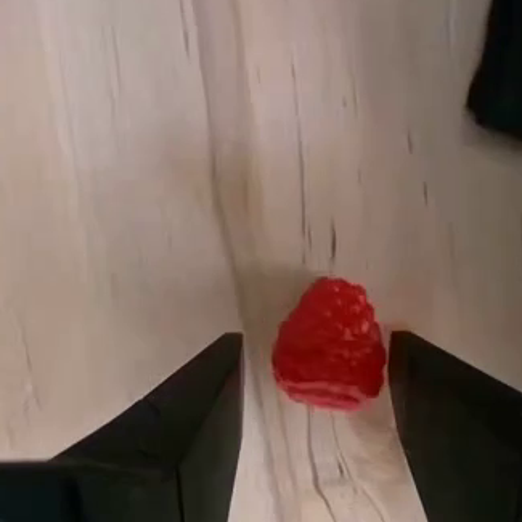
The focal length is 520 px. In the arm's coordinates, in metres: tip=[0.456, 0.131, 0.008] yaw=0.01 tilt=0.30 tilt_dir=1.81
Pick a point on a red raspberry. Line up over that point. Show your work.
Red raspberry: pixel (330, 349)
Going straight down, the gripper lands at: (324, 351)
Gap right in the picture ≈ 0.001 m
Gap up in the picture ≈ 0.002 m
Picture right, in the arm's axes = (cos(yaw), sin(yaw)) = (cos(0.01), sin(0.01)) = (1.000, 0.010)
Picture up, in the arm's axes = (-sin(yaw), cos(yaw)) = (-0.010, 1.000)
Move = gap right · picture right + gap up · picture up = 0.001 · (1.000, 0.010) + 0.002 · (-0.010, 1.000) = (0.001, 0.002) m
Goal = tip + move = (0.456, 0.131) + (0.001, 0.002) = (0.457, 0.133) m
Distance to move = √(0.001² + 0.002²) = 0.002 m
Lined up before moving (within 0.02 m)? 0.002 < 0.02, so yes
